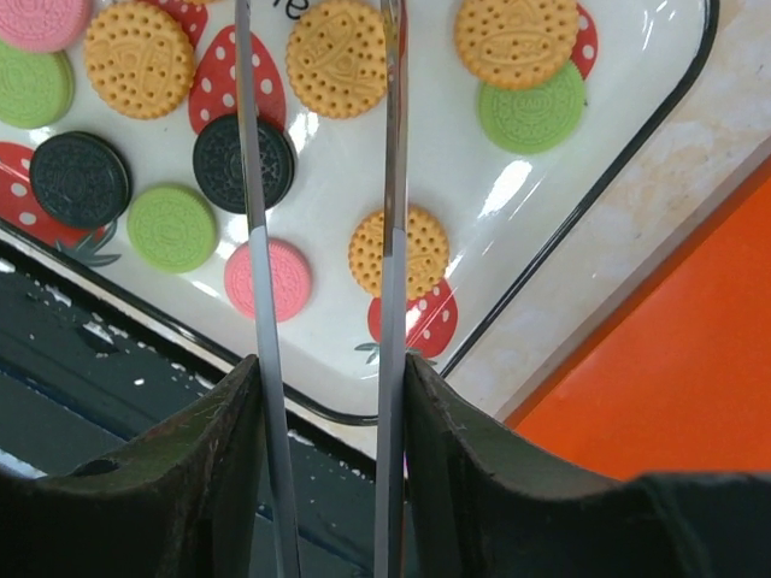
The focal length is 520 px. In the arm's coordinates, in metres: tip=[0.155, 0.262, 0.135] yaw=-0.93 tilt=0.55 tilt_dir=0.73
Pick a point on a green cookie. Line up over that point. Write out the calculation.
Green cookie: pixel (22, 81)
Going straight down, the gripper lands at: (353, 262)
Gap right in the image: about -0.152 m
Gap up in the image: about 0.084 m
Image right, in the arm's axes = (cos(yaw), sin(yaw)) = (cos(-0.93), sin(-0.93)) = (0.598, -0.802)
Image up, in the arm's axes = (-sin(yaw), cos(yaw)) = (0.802, 0.598)
Move = gap right * image right + gap up * image up = -0.152 * (0.598, -0.802) + 0.084 * (0.802, 0.598) = (-0.024, 0.172) m
Goal = tip + move = (0.155, 0.262) + (-0.024, 0.172) = (0.131, 0.434) m
Distance to move = sqrt((-0.024)^2 + 0.172^2) = 0.174 m
Already lined up (within 0.02 m)? 0.174 >= 0.02, so no
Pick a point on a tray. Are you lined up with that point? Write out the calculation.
Tray: pixel (508, 199)
Going straight down, the gripper lands at: (353, 262)
Gap right in the image: about 0.073 m
Gap up in the image: about 0.032 m
Image right, in the arm's axes = (cos(yaw), sin(yaw)) = (cos(-0.93), sin(-0.93)) = (0.598, -0.802)
Image up, in the arm's axes = (-sin(yaw), cos(yaw)) = (0.802, 0.598)
Move = gap right * image right + gap up * image up = 0.073 * (0.598, -0.802) + 0.032 * (0.802, 0.598) = (0.069, -0.039) m
Goal = tip + move = (0.155, 0.262) + (0.069, -0.039) = (0.224, 0.223) m
Distance to move = sqrt(0.069^2 + (-0.039)^2) = 0.079 m
Lined up (within 0.02 m)? 0.079 >= 0.02, so no
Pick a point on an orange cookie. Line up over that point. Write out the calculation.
Orange cookie: pixel (515, 35)
Going straight down, the gripper lands at: (353, 262)
Gap right in the image: about 0.065 m
Gap up in the image: about 0.100 m
Image right, in the arm's axes = (cos(yaw), sin(yaw)) = (cos(-0.93), sin(-0.93)) = (0.598, -0.802)
Image up, in the arm's axes = (-sin(yaw), cos(yaw)) = (0.802, 0.598)
Move = gap right * image right + gap up * image up = 0.065 * (0.598, -0.802) + 0.100 * (0.802, 0.598) = (0.119, 0.008) m
Goal = tip + move = (0.155, 0.262) + (0.119, 0.008) = (0.274, 0.270) m
Distance to move = sqrt(0.119^2 + 0.008^2) = 0.119 m
Already lined up (within 0.02 m)? 0.119 >= 0.02, so no
